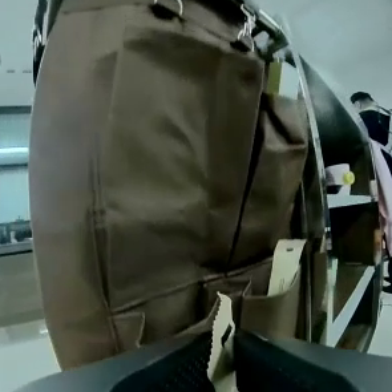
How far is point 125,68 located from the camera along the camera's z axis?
0.375 ft

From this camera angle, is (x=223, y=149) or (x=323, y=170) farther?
(x=323, y=170)

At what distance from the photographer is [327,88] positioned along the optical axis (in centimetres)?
36.3

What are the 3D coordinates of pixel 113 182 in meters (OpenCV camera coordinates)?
(-0.050, -0.009, 0.121)

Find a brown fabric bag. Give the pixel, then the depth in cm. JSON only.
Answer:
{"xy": [152, 145], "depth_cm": 12.9}

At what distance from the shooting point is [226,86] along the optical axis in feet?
0.452

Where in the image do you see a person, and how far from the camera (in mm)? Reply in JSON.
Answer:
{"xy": [390, 157], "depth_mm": 1101}

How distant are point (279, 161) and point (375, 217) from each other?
898 mm

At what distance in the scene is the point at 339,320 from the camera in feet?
1.145

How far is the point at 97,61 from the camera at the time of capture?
0.461 ft

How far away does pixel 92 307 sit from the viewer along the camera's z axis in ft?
0.403

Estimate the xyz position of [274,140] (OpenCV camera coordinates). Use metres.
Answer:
(0.066, -0.050, 0.164)

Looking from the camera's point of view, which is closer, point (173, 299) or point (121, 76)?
point (121, 76)

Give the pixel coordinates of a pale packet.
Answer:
[223, 350]

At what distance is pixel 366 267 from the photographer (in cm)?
64.8

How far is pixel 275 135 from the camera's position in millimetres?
165

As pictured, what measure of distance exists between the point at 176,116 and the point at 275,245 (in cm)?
16.8

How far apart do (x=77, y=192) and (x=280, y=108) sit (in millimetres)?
168

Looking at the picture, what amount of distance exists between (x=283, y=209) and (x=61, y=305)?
8.50 inches

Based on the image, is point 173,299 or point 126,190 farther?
point 173,299
